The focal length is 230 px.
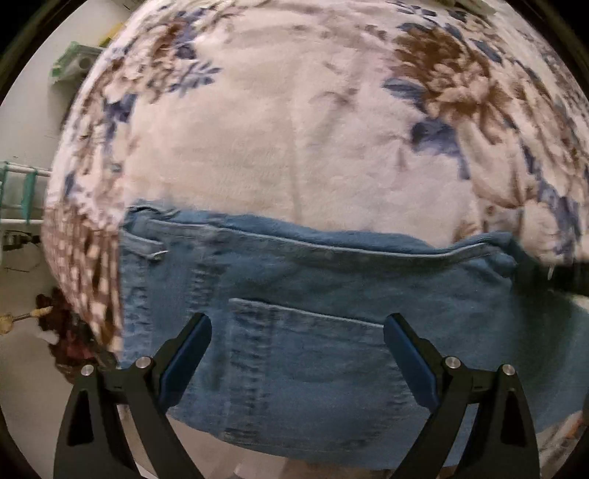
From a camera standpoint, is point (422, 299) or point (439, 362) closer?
point (439, 362)

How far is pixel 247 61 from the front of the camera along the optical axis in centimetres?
17.4

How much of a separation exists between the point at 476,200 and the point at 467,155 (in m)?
0.043

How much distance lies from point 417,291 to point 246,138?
18.2 centimetres

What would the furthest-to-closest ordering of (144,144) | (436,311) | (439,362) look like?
(144,144) → (436,311) → (439,362)

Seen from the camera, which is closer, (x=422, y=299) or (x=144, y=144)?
(x=422, y=299)

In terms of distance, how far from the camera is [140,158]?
0.658 feet

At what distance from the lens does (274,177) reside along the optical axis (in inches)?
6.54

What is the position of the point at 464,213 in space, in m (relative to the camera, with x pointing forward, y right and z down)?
(0.138, 0.141, -0.028)

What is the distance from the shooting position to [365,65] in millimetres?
155

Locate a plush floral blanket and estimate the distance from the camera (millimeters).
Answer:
(295, 140), 163 millimeters

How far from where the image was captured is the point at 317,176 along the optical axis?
0.523ft

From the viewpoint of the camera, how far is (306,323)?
156 mm

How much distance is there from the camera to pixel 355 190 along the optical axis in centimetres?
15.4

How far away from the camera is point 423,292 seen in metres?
0.139

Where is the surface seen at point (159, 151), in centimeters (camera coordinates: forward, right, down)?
(19.2, -13.9, -10.2)

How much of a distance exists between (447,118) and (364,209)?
13.2cm

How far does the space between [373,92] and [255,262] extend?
18.0 cm
